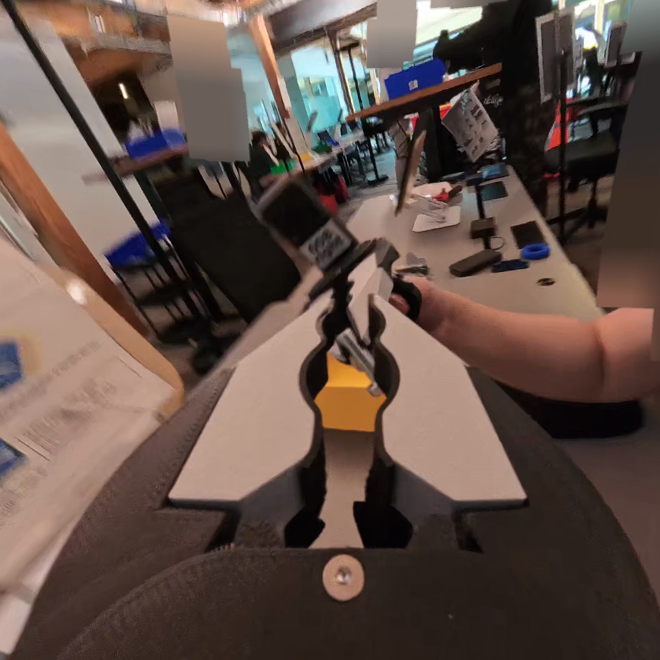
<question>depth from camera for pixel column 378, row 309
Round it.</question>
<answer>12 cm</answer>
<question>please estimate depth for pixel column 169, row 254
Round it.</question>
<answer>245 cm</answer>
<question>How far does pixel column 29, row 282 lie from the point of view of this shot? Round it.</question>
<answer>42 cm</answer>
